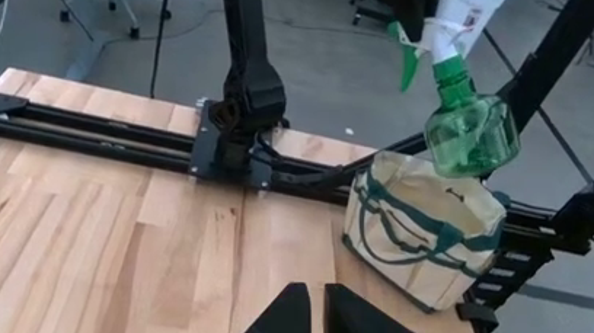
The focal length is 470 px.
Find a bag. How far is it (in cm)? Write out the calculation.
Location: (424, 220)
Edges: (366, 172), (483, 270)
Apparent span = sqrt((483 - 366)^2 + (270 - 172)^2) = 153 px
True span ≈ 18.5 cm
Distance = focal length * true span / apparent span = 470 * 18.5 / 153 = 56.8 cm
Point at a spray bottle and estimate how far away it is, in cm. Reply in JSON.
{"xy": [472, 137], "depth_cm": 45.7}
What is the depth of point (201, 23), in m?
3.07
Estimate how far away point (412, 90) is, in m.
3.19
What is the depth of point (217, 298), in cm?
57.6
